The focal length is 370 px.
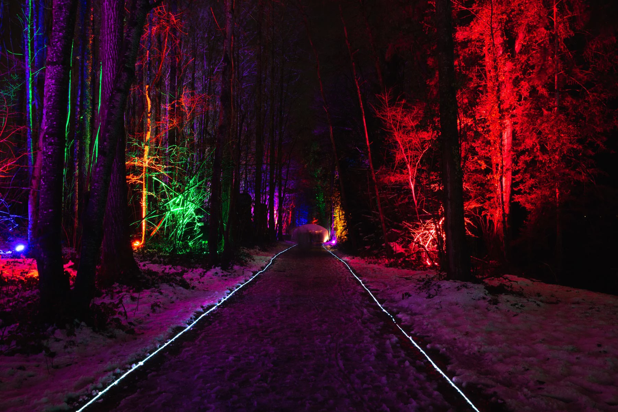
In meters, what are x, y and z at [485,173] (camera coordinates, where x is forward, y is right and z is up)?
(14.70, 7.05, 1.31)

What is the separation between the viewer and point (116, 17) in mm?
7227

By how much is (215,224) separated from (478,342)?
1005 cm

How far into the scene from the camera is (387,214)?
19969mm

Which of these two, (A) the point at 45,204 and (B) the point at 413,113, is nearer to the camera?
(A) the point at 45,204

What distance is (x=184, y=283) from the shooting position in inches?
379

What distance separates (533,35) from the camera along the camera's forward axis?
1336 centimetres

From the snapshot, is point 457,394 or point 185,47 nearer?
point 457,394

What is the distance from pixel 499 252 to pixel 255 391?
12268 millimetres

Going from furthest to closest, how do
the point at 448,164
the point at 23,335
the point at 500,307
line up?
1. the point at 448,164
2. the point at 500,307
3. the point at 23,335

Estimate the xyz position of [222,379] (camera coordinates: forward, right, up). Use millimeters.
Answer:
(3934, -928, -1853)

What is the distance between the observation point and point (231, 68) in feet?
44.4

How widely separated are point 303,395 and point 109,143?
4699 millimetres

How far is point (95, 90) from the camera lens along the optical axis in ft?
46.8

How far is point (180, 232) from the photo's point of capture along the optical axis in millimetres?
13828

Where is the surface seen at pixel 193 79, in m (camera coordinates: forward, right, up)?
(19.42, -6.12, 6.67)

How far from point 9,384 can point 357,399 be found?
11.4ft

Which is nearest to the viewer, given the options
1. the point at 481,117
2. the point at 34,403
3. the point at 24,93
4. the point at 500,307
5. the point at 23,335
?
the point at 34,403

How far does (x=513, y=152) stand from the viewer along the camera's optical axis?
46.4 feet

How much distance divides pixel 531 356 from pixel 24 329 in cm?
656

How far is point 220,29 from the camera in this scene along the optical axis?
44.7ft

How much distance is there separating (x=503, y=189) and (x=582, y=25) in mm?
6744

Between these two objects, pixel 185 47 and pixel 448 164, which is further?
pixel 185 47
